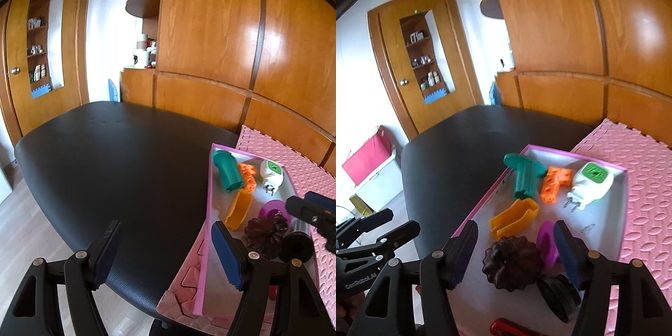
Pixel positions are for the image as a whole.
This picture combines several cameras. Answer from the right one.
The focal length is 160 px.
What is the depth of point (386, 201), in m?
1.24
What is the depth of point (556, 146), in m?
0.39
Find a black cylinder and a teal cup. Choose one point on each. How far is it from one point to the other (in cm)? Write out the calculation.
Black cylinder: pixel (557, 292), depth ≈ 10.6 cm
Teal cup: pixel (525, 181), depth ≈ 22.2 cm
Difference in the image plane ≈ 9.5 cm
Depth difference = 22.2 - 10.6 = 11.6 cm
Distance = sqrt(difference in the image plane^2 + depth difference^2) = sqrt(9.5^2 + 11.6^2) = 15.0 cm
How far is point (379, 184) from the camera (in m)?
1.11
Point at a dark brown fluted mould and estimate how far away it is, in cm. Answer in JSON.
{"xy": [512, 263], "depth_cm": 13.6}
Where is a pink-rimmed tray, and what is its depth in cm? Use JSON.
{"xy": [623, 207], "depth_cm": 17.8}
